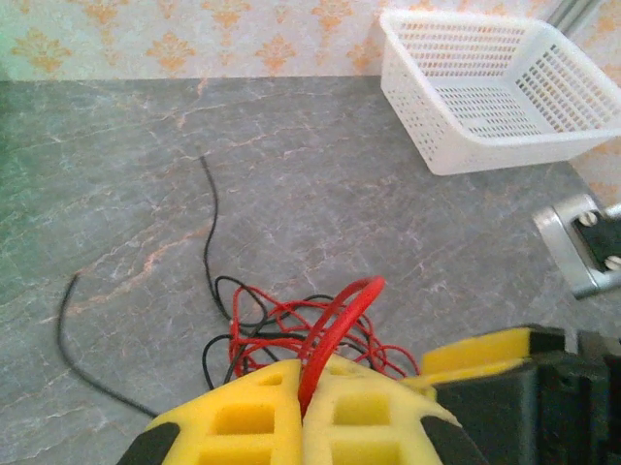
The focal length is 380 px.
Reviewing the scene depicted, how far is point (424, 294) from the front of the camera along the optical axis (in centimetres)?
42.2

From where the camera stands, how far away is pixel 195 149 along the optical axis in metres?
0.459

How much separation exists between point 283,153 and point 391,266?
196 millimetres

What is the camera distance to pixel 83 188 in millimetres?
398

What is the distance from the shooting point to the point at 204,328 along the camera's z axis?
34.9cm

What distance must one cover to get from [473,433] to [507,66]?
0.722 meters

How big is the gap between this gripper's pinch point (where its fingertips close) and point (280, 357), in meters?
0.272

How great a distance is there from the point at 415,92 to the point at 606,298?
357 millimetres

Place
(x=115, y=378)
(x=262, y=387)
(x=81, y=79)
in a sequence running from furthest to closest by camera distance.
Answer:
(x=81, y=79)
(x=115, y=378)
(x=262, y=387)

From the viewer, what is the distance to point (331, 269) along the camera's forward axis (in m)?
0.413

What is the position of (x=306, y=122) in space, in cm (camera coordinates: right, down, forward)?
(0.0, -15.4, 52.8)

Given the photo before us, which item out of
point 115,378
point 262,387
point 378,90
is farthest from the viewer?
point 378,90

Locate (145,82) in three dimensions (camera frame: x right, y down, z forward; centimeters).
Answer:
(-21.2, -19.9, 50.0)

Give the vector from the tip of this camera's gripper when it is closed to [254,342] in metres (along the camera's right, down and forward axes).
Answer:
(-0.046, 0.062, 0.243)

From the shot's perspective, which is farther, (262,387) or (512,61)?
(512,61)

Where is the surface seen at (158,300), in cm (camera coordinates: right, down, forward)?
(-13.7, 6.3, 35.4)

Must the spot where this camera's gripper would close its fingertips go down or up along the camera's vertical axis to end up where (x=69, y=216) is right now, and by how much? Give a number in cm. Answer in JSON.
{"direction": "up", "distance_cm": 5.2}

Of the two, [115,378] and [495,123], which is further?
[495,123]

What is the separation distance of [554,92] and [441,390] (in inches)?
26.47

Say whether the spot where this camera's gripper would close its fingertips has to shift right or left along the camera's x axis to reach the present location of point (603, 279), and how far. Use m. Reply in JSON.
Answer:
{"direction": "right", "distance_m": 0.112}

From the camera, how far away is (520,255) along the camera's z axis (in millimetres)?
486

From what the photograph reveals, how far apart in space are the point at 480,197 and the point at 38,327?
0.529 m

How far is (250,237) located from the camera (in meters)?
0.412

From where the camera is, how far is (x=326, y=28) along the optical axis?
532 millimetres

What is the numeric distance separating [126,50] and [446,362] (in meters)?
0.495

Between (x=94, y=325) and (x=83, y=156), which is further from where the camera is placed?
(x=83, y=156)

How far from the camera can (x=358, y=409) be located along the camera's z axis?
0.237ft
